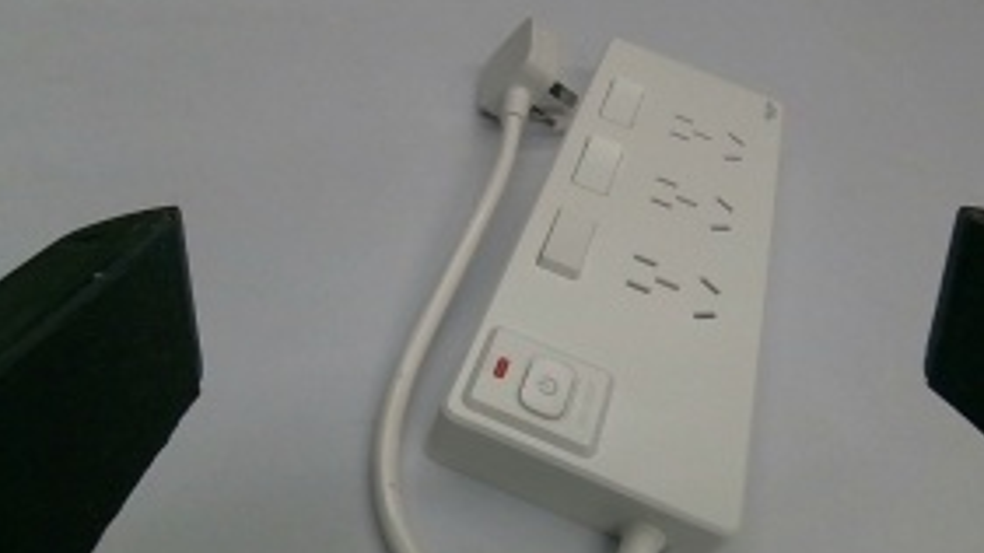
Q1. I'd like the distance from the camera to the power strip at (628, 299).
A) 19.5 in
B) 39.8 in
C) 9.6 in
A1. C) 9.6 in

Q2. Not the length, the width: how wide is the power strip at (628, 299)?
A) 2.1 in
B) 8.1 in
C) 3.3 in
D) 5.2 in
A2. C) 3.3 in

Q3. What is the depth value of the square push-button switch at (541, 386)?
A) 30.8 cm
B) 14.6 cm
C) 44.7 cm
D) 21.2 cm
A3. D) 21.2 cm

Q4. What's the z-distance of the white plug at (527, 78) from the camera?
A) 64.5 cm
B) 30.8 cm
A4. B) 30.8 cm

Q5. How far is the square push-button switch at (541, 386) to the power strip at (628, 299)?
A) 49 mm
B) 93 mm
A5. A) 49 mm

